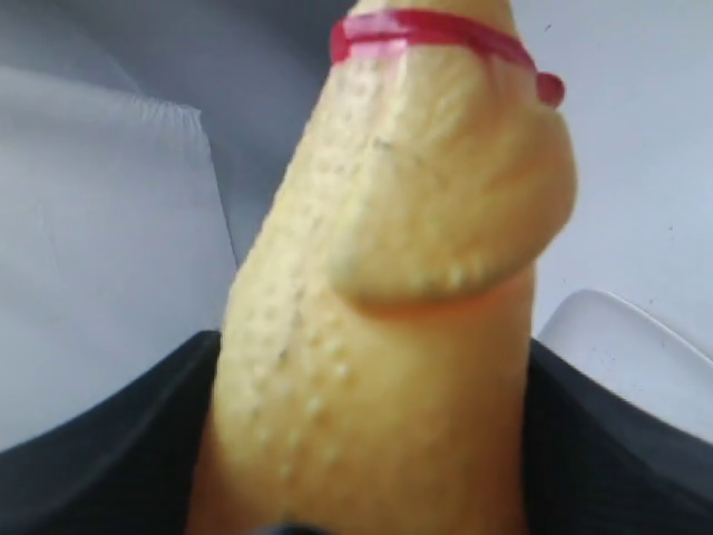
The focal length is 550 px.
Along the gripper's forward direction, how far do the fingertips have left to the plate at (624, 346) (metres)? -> Estimated 0.206 metres.
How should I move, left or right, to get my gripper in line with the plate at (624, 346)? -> Right, that's it.
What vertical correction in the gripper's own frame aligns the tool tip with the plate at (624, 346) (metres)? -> Move 0.113 metres down.
